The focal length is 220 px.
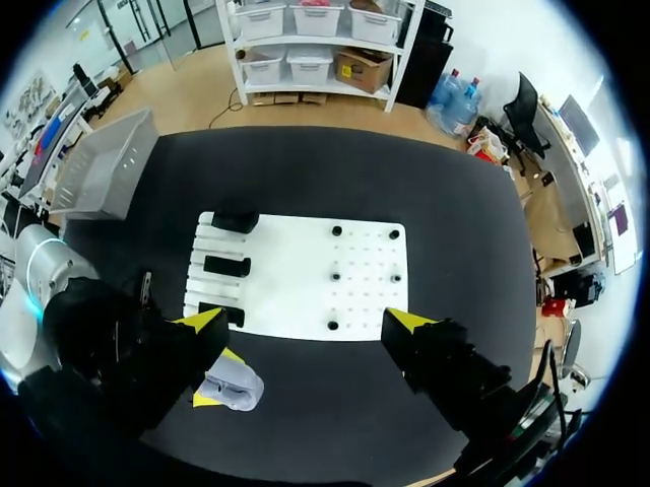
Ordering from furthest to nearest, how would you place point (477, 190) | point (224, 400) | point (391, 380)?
point (477, 190) > point (391, 380) > point (224, 400)

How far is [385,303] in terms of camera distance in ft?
0.824

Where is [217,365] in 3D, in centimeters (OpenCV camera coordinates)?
(-5.8, 8.0, 10.6)

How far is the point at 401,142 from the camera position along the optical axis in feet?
1.134

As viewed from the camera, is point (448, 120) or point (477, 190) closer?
point (477, 190)

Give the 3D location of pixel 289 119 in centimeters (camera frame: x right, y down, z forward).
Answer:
(-15.8, -83.7, 136.8)

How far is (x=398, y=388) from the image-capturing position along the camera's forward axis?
0.714 ft

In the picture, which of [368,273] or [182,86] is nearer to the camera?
[368,273]

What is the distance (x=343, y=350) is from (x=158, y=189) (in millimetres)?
398

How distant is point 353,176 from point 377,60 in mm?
1325

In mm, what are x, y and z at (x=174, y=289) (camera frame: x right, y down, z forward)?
(-199, 77, 258)

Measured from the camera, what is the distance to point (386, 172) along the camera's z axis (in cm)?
32.1

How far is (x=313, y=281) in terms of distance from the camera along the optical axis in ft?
0.854

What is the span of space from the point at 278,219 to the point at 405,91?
1729 mm

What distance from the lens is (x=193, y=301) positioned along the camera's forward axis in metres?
0.246

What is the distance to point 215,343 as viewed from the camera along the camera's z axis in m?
0.088

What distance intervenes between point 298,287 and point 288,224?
0.273 feet

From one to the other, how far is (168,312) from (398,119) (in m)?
1.758

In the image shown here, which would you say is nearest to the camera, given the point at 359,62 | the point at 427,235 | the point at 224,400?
the point at 224,400

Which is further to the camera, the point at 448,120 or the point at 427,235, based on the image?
the point at 448,120

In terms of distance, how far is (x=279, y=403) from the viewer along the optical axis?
0.212 meters

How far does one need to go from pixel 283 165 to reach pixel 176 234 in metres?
0.202

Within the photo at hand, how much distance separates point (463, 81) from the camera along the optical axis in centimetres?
105.5
